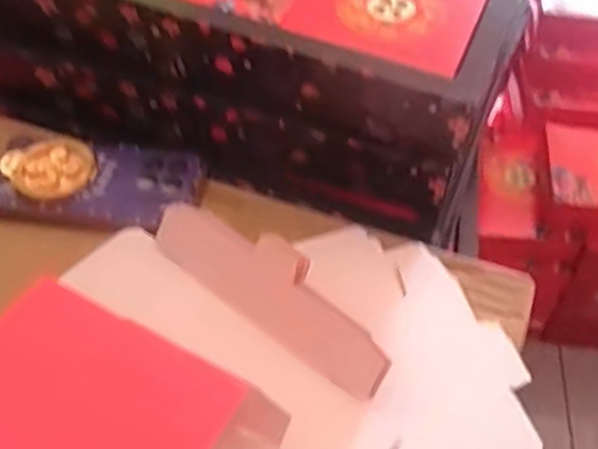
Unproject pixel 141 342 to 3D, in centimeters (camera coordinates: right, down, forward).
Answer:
(-8.0, 6.1, 37.2)

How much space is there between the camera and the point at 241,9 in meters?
0.516

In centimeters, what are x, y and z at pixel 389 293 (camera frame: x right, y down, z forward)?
(6.0, 4.5, 46.0)

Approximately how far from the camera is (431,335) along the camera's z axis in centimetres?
43.9

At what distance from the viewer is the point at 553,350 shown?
3.084 ft

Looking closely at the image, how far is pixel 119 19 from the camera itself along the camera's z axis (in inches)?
20.28

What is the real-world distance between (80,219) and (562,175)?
1.749 ft

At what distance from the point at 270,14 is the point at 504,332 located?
276 mm

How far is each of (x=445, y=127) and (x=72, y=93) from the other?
0.292m

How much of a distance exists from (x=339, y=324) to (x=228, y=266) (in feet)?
0.278

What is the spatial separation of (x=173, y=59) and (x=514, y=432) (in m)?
0.340

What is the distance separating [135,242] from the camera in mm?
492

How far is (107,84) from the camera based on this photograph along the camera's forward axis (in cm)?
54.9

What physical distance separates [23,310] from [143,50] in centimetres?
22.8

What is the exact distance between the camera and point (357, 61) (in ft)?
1.505

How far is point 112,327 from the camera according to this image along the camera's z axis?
1.224 feet

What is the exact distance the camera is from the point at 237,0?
0.520 metres

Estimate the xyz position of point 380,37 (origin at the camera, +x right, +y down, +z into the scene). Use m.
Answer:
(0.058, -0.129, 0.494)
